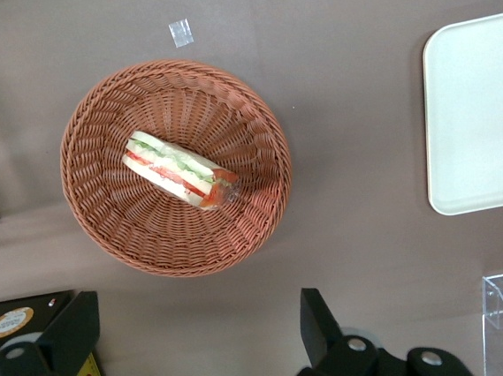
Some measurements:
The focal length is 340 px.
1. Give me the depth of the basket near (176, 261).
19.4 in.
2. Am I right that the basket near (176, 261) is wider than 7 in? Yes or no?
Yes.
